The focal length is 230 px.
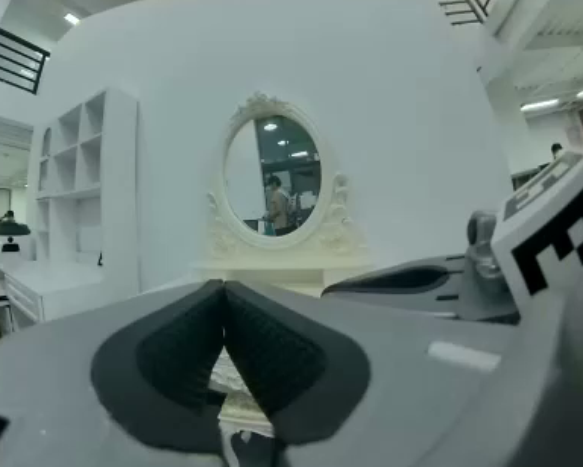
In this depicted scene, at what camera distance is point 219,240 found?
1.030m

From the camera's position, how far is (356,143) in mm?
926

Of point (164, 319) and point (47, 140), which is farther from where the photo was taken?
point (47, 140)

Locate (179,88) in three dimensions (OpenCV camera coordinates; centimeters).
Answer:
(-61.2, -82.7, 102.5)

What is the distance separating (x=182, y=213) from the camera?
43.12 inches

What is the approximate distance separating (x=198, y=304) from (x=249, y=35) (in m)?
1.375

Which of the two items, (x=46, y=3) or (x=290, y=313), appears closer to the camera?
(x=290, y=313)

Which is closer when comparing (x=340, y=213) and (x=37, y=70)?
(x=340, y=213)

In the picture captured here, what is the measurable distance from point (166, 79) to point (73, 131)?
950 millimetres

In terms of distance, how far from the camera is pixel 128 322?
6.6cm

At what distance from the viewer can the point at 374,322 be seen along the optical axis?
8.5cm

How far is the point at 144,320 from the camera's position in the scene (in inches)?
2.73

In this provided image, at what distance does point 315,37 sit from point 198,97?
2.299 feet

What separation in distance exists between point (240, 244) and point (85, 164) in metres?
1.098

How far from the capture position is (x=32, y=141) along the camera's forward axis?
4.592ft

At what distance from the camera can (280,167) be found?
997 mm

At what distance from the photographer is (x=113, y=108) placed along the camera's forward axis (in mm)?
900

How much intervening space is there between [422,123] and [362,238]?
536 mm

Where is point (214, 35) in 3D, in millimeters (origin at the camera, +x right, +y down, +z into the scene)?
(-381, -1146, 958)

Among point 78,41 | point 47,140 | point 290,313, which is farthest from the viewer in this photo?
point 78,41

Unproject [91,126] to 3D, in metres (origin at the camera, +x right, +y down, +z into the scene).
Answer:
(-1.255, -0.638, 0.979)

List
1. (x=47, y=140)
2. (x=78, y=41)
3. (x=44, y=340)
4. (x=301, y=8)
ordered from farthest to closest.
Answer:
(x=78, y=41) > (x=47, y=140) > (x=301, y=8) > (x=44, y=340)

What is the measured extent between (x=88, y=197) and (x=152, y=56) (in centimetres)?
114.2
